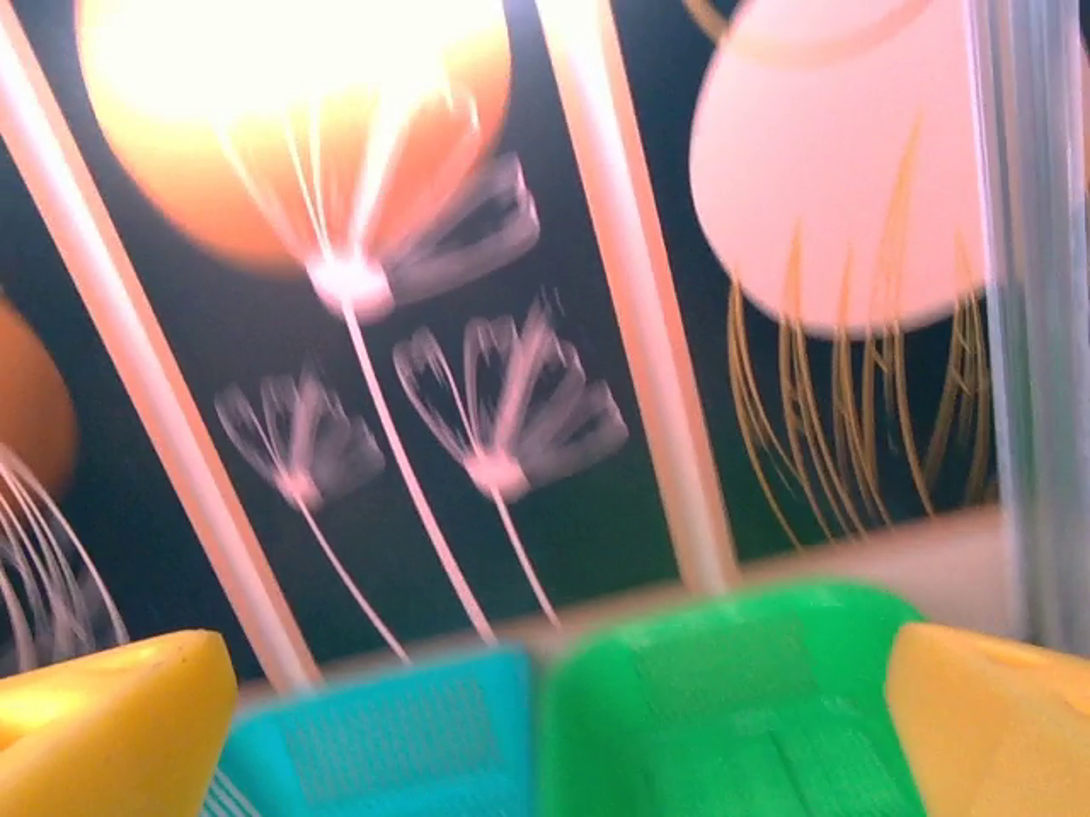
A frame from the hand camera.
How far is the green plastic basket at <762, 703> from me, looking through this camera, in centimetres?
51.8
